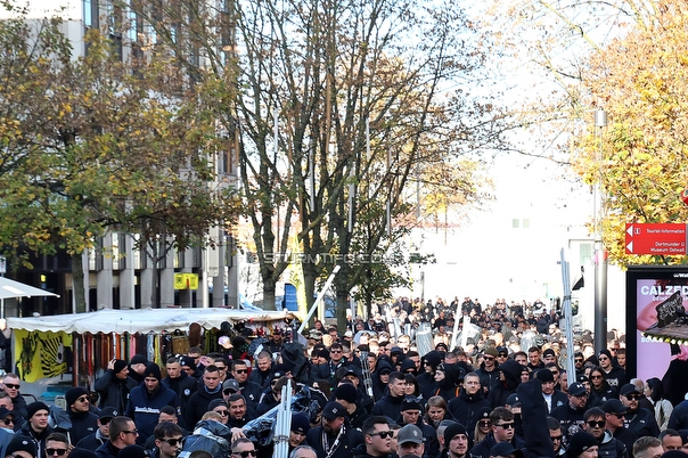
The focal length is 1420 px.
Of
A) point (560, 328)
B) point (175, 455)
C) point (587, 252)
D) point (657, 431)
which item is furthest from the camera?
point (587, 252)

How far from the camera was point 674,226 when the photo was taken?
23.4 metres

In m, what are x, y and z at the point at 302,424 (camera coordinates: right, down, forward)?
(-0.32, 1.50, 10.81)

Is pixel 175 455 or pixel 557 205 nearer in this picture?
pixel 175 455

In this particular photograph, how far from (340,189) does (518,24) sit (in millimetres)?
6610

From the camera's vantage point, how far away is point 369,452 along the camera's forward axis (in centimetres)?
971

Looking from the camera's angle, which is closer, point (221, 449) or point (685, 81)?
point (221, 449)

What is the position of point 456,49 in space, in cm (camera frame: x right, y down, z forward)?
(294, -470, 3728)

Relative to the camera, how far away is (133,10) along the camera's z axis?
38.5m

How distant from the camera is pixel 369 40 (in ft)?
121

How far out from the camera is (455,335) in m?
36.3

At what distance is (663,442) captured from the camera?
10.3 m

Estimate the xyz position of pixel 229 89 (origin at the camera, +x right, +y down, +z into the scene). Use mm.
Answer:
(-2809, -3422, 34792)

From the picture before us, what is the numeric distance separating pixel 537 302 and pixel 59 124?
52.1 meters

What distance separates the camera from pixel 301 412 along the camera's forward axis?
11.6m

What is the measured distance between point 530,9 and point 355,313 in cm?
2603

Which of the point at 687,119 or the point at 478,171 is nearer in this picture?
the point at 687,119

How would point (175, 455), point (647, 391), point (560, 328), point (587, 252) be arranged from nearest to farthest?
point (175, 455)
point (647, 391)
point (560, 328)
point (587, 252)

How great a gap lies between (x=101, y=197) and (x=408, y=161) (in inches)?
600

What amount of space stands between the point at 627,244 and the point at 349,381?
872 cm

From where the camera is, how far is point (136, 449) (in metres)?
9.11

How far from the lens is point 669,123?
28805mm

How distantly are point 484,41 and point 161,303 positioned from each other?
2840 centimetres
